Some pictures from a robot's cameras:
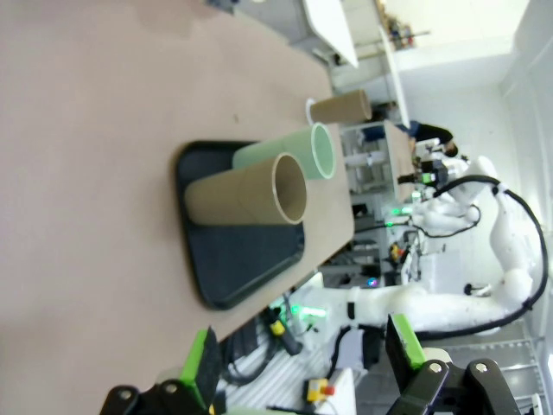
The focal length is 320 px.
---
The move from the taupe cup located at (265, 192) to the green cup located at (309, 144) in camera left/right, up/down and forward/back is 6 cm right, 8 cm up and 10 cm forward.
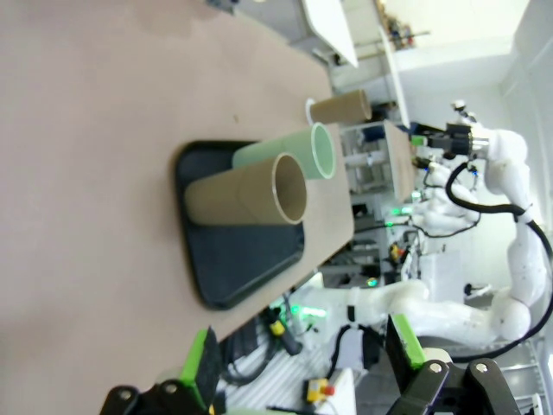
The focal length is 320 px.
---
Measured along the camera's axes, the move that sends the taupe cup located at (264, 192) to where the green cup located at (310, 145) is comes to 6 cm right, 8 cm up and 10 cm forward.
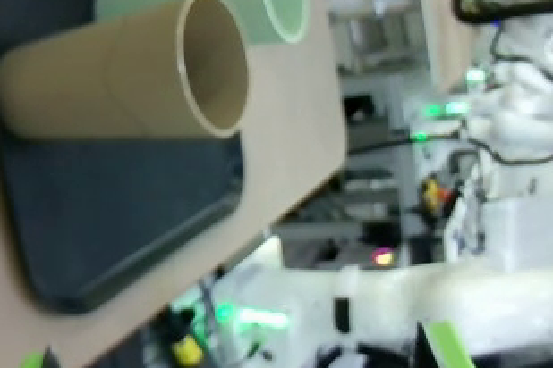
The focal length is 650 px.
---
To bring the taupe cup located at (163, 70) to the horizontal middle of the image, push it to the right.
